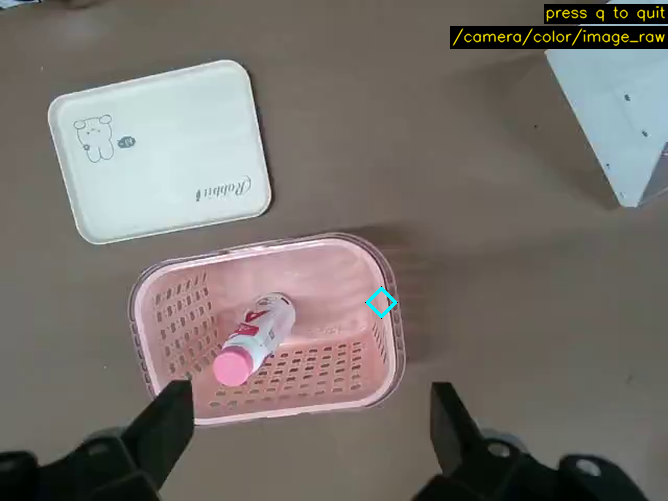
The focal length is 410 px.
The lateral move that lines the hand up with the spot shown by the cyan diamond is 5.2 cm to the right.
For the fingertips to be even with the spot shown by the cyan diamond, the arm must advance 27.0 cm.
